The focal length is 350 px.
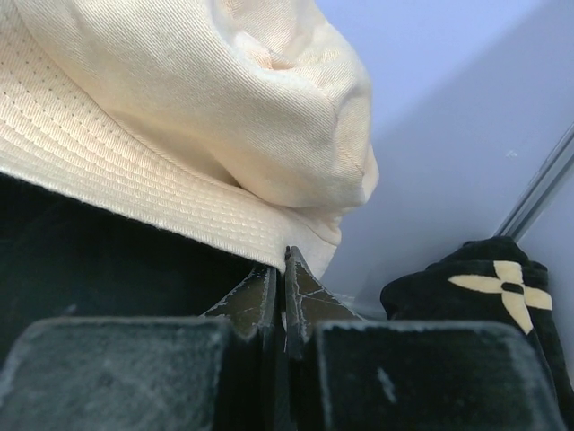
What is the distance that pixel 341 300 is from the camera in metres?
0.841

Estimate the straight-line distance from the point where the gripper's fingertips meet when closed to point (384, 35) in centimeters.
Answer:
49.0

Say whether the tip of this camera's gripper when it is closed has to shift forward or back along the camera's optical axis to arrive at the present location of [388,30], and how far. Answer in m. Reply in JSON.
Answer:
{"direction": "forward", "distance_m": 0.365}

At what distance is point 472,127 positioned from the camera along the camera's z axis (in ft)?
1.885

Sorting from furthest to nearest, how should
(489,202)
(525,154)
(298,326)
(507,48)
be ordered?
(489,202)
(525,154)
(507,48)
(298,326)

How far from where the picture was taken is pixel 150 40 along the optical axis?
4.26 inches

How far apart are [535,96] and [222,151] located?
597 mm

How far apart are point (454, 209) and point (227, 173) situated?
0.623 m

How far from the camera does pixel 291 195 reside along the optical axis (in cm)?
14.5

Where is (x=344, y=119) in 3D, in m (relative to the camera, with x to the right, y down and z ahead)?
(0.022, -0.037, 0.135)

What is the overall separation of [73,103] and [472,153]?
2.038 feet

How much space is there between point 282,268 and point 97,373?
0.086 metres

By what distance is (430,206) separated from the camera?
66.6 centimetres

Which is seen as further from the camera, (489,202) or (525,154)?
(489,202)

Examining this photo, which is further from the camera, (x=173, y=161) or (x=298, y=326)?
(x=173, y=161)

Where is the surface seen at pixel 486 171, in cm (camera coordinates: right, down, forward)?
(35.3, -7.9, 61.4)

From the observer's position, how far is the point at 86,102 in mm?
126

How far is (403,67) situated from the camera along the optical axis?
0.539m

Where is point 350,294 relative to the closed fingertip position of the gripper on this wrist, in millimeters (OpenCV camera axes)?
(152, 169, 680)

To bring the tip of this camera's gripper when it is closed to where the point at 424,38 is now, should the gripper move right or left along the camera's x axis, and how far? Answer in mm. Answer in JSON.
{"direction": "right", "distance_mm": 206}

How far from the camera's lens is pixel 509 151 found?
0.589 metres

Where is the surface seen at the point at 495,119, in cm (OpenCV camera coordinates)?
(33.9, -15.7, 56.4)

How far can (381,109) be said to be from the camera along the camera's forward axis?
1.897 ft

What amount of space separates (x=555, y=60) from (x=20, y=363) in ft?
2.217

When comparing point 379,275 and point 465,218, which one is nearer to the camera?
point 465,218

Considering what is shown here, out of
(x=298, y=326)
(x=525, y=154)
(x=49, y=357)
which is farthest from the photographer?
(x=525, y=154)

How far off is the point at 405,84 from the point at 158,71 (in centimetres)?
52.2
